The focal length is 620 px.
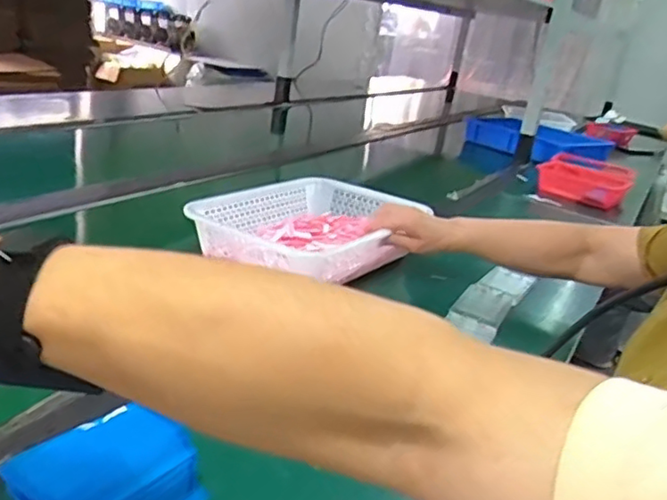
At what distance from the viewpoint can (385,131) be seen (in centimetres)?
252.9

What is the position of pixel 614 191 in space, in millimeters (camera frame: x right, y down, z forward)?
(840, -174, 1873)

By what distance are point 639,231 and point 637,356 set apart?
21.2 centimetres

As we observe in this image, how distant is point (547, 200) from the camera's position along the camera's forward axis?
1.814 metres

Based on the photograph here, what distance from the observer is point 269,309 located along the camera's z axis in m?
0.242

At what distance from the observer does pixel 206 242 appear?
0.943m

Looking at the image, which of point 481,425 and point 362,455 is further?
point 362,455

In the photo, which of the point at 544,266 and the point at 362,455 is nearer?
the point at 362,455

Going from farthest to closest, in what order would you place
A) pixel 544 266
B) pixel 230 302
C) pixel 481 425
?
pixel 544 266 → pixel 230 302 → pixel 481 425

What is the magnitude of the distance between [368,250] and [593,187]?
1.167 metres

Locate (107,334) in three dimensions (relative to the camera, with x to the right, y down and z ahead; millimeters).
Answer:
(-93, 35, 250)

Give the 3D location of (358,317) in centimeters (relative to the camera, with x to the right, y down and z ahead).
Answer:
(1.0, 2.6, 24.2)

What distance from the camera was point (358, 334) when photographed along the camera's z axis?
0.775ft

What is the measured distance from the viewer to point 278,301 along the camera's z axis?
0.797 ft

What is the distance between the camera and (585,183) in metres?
1.861

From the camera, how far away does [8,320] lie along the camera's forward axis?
0.836 ft

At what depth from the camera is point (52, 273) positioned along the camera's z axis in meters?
0.259

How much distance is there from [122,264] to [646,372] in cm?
72.2

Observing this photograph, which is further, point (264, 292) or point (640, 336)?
point (640, 336)

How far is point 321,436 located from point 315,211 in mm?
963

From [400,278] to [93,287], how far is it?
82.2cm

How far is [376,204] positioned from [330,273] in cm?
34.0

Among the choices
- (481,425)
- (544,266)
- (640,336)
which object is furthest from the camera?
(544,266)
